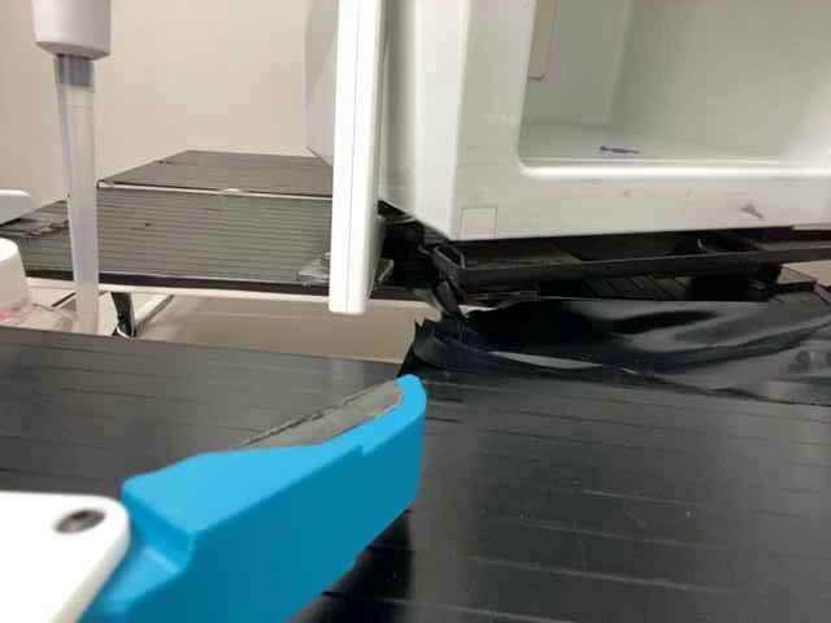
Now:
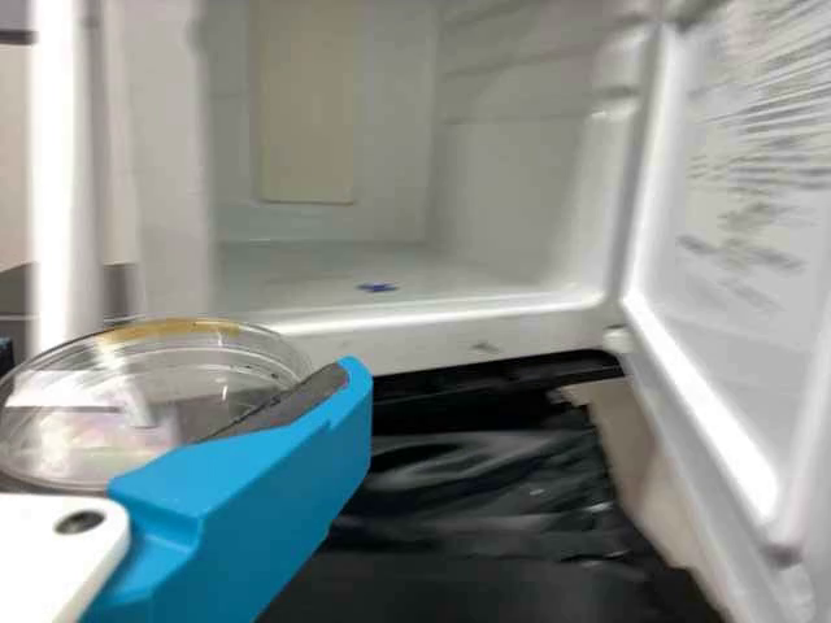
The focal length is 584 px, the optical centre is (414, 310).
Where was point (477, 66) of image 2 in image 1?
out of view
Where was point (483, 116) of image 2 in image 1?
out of view
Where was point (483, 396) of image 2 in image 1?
[738, 265]
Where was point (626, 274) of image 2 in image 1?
out of view
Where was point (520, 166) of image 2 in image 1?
[760, 25]
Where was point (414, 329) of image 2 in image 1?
[693, 181]
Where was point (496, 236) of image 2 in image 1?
[720, 107]
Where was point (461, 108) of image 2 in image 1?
out of view
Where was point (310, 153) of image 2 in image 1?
hidden
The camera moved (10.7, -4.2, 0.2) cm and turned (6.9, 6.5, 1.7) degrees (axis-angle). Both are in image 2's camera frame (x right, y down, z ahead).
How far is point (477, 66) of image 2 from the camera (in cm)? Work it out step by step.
Match in image 1: out of view, so can't triangulate
Estimated depth ~ 49.8 cm
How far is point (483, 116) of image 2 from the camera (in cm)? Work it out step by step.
Match in image 1: out of view, so can't triangulate
Estimated depth ~ 49.3 cm
